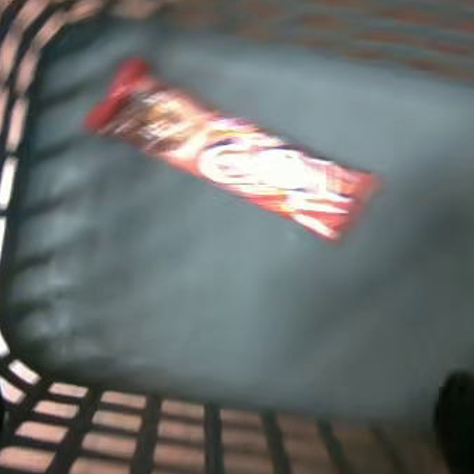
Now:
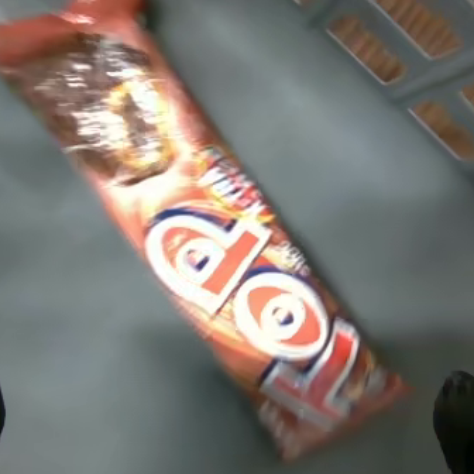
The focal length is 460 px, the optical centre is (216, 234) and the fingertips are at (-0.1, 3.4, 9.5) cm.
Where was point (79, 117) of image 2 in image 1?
[142, 132]
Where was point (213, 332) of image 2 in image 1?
[253, 194]
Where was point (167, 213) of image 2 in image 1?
[203, 151]
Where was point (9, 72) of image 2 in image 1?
[102, 131]
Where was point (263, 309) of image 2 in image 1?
[269, 170]
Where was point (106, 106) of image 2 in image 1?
[152, 120]
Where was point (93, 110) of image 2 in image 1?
[147, 125]
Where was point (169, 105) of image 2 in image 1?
[180, 103]
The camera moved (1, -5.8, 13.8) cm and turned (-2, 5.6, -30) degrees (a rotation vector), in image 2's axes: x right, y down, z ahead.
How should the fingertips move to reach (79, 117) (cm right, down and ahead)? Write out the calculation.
Same point in image 1: (142, 132)
Lens distortion: small
With the camera's turn undone = (142, 132) rotated by (2, -5.6, 30) degrees = (163, 78)
Parallax in x = 163 - 79 = 84 px
Pixels from centre = 163 - 216 = -53 px
Depth = (focal length * move right - pixels from centre * move ahead) / parallax = (460 * 1 - (-53) * 13.8) / 84 = (460 - (-731.4)) / 84 = 1191.4 / 84 = 14.2 cm
Right of the camera = (x - centre x) * depth / focal length = (79 - 216) * 14.2 / 460 = -4.2 cm
Down from the camera = (y - centre y) * depth / focal length = (117 - 234) * 14.2 / 460 = -3.6 cm
Offset = (right, down, depth) - fingertips = (-4.2, -3.6, 14.2) - (-0.1, 3.4, 9.5) = (-4.1, -7.0, 4.7) cm
Would the fingertips close on that exact spot? no
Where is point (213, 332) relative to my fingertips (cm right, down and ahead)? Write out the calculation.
Same point in image 1: (253, 194)
Lens distortion: small
With the camera's turn undone = (253, 194) rotated by (2, -5.6, 30) degrees = (229, 191)
Parallax in y = 191 - 332 = -141 px
Pixels from centre = 191 - 234 = -43 px
Depth = (focal length * move down - pixels from centre * move ahead) / parallax = (460 * (-5.8) - (-43) * 13.8) / (-141) = (-2668 - (-593.4)) / (-141) = -2074.6 / (-141) = 14.7 cm
Right of the camera = (x - centre x) * depth / focal length = (213 - 216) * 14.7 / 460 = -0.1 cm
Down from the camera = (y - centre y) * depth / focal length = (332 - 234) * 14.7 / 460 = 3.1 cm
Offset = (right, down, depth) - fingertips = (-0.1, 3.1, 14.7) - (-0.1, 3.4, 9.5) = (0.0, -0.3, 5.2) cm
Would the fingertips close on that exact spot? no
